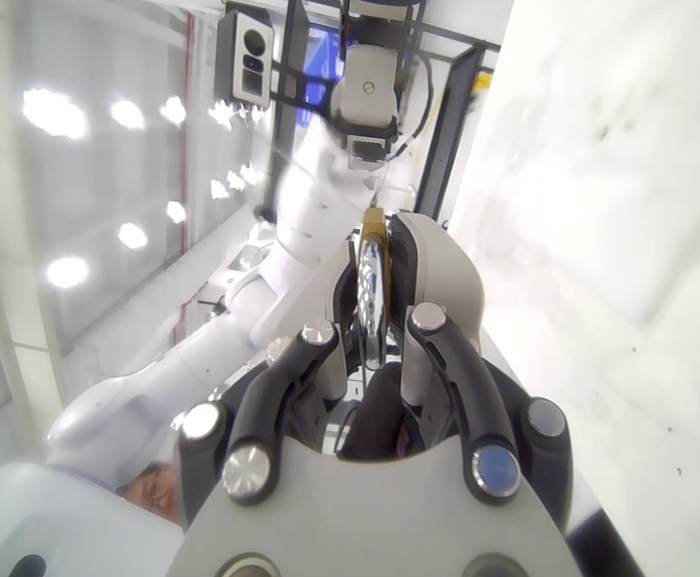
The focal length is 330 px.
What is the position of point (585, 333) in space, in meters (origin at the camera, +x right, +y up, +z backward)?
(0.181, -0.036, -0.240)

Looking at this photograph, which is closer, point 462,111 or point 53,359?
point 462,111

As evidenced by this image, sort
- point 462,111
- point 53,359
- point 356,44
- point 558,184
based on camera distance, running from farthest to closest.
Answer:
point 53,359 → point 462,111 → point 558,184 → point 356,44

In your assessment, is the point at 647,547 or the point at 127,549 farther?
the point at 127,549

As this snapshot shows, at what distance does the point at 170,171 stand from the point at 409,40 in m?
5.79

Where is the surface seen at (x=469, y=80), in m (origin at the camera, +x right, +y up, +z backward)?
(0.379, 0.664, -0.953)

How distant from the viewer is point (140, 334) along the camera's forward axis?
5073 millimetres

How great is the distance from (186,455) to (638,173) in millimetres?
286

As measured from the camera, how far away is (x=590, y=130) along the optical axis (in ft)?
0.80

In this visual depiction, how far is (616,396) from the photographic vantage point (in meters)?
0.21

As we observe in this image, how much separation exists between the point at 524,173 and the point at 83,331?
19.380 feet

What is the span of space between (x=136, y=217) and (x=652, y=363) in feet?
18.99

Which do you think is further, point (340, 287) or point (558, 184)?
point (558, 184)

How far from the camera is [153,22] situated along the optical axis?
385.4 centimetres

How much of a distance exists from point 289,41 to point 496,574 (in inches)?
48.87

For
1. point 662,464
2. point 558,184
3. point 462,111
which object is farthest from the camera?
point 462,111

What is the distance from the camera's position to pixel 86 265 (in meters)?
4.45

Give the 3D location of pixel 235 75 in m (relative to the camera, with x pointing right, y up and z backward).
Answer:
(-0.083, 0.151, -0.224)

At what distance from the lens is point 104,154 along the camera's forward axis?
4071 millimetres

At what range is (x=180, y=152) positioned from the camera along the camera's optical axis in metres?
5.06

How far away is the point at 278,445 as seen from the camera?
6.8cm

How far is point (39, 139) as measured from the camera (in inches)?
133.61

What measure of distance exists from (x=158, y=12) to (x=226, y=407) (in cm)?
569.5
